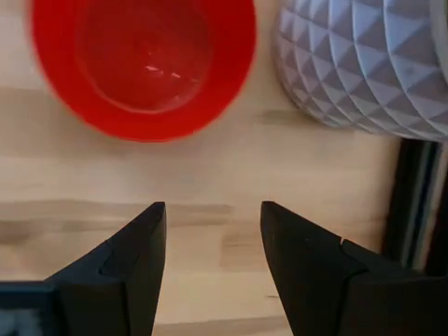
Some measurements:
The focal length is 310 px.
fingers to the white faceted pot seen at (375,64) how far
Use millimetres. Approximately 98 millimeters
